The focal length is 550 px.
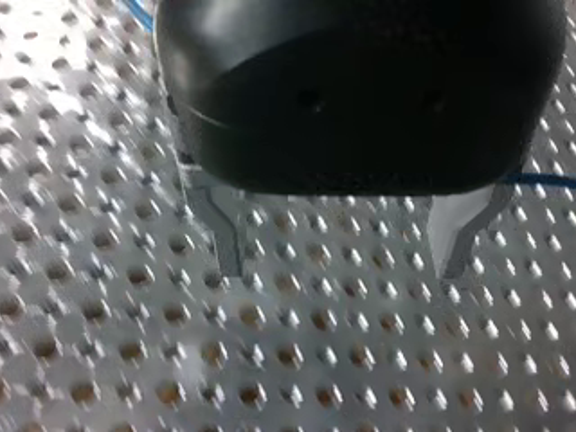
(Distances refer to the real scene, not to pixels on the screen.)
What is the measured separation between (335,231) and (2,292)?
0.426 ft

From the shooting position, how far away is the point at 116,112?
0.245 metres

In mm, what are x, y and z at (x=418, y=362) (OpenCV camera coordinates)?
(52, 58, 213)

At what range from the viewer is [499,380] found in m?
0.216

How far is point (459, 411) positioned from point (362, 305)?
0.054 m

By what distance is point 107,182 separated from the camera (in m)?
0.228

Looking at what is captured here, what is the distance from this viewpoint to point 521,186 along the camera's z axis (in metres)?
0.268

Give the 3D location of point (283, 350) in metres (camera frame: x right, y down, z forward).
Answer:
(-0.002, 0.051, 0.206)

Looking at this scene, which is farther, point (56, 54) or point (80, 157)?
point (56, 54)

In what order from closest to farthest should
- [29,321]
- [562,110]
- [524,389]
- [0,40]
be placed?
[29,321] → [524,389] → [0,40] → [562,110]

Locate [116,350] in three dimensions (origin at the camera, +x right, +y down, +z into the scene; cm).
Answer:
(-6.1, 4.8, 19.5)

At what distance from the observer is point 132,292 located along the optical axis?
20.7 centimetres

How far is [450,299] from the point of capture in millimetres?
230

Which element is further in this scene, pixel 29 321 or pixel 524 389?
pixel 524 389

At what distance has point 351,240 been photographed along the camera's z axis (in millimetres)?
235

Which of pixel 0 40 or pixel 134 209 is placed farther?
pixel 0 40

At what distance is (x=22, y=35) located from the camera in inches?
10.01

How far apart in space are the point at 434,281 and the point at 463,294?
13 millimetres

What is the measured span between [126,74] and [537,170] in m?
0.205

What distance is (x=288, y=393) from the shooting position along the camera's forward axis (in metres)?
0.198

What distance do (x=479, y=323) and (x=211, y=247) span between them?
116 mm

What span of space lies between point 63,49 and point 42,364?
0.474 feet

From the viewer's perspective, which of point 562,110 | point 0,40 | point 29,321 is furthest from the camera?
point 562,110
